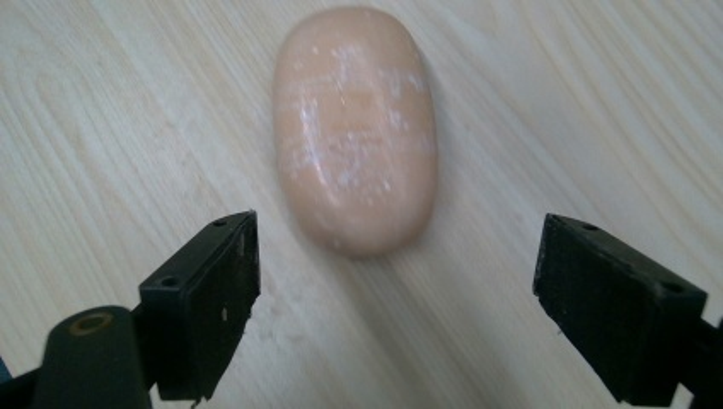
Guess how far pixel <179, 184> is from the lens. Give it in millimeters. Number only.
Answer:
152
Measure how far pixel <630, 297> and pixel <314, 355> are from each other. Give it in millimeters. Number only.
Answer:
112
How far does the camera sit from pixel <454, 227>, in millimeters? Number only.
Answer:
148
